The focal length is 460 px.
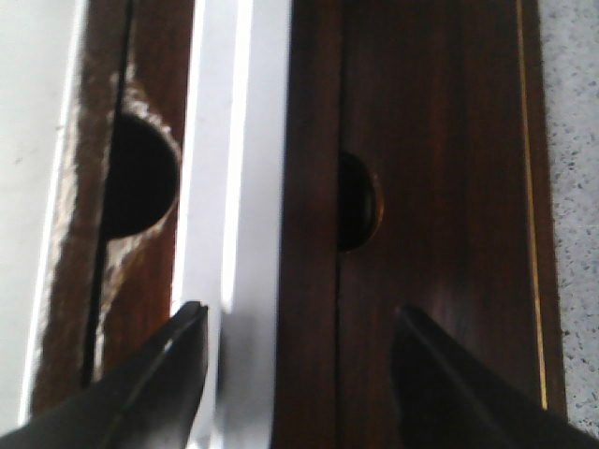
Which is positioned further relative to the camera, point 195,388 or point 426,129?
point 426,129

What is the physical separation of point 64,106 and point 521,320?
0.199 metres

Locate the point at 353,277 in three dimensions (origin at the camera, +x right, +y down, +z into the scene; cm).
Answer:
(2.1, 2.8, 17.9)

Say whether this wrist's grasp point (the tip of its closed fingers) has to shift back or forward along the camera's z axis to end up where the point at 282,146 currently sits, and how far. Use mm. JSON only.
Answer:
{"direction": "forward", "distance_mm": 27}

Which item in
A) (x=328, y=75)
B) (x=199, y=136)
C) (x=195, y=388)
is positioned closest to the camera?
(x=195, y=388)

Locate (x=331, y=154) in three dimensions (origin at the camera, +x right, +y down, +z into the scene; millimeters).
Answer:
(12, -19, 173)

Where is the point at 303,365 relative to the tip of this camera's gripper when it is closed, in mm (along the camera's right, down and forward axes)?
(2, 21, 40)

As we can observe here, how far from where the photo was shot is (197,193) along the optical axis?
0.136 meters

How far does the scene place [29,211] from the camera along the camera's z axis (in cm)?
14.0

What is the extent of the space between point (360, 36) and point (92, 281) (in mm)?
143

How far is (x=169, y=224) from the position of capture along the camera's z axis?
150mm

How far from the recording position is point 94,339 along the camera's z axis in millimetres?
137

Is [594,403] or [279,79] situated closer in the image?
[279,79]

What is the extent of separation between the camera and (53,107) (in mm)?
148

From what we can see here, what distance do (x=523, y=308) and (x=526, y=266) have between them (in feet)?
0.062

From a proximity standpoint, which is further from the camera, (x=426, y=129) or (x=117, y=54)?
(x=426, y=129)

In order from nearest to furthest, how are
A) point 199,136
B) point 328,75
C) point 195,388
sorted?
point 195,388 → point 199,136 → point 328,75

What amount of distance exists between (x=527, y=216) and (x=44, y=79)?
0.666ft

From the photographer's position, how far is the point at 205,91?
0.143 metres

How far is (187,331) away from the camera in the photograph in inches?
3.74

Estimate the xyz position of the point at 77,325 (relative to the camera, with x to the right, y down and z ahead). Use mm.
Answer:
(-64, 35, 135)

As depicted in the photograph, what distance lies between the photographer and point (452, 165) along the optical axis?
0.664ft

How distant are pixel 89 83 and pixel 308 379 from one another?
120 millimetres

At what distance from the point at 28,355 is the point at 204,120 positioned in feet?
0.278

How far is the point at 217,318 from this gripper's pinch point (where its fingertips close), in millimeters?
29

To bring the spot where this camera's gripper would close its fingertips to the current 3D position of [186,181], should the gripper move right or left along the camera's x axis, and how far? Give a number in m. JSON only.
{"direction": "left", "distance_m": 0.033}

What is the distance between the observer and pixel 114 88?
0.499ft
